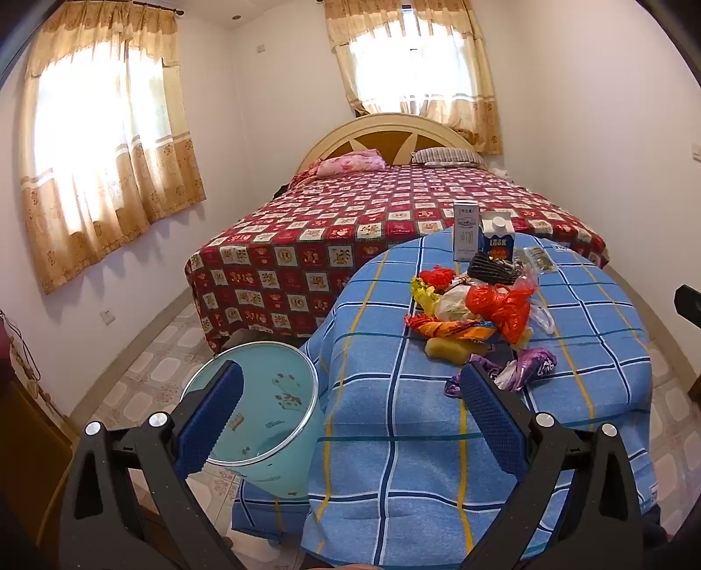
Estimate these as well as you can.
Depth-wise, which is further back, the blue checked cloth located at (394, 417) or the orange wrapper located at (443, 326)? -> orange wrapper
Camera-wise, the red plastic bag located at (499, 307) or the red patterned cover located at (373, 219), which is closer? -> red plastic bag
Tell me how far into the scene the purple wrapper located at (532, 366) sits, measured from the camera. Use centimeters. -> 24.3
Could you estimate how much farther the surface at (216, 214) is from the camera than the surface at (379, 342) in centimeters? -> 185.2
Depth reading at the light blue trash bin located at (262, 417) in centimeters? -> 47.4
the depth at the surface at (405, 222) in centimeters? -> 84.6
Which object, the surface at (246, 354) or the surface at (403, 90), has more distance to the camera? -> surface at (403, 90)
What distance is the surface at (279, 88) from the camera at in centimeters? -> 225.8
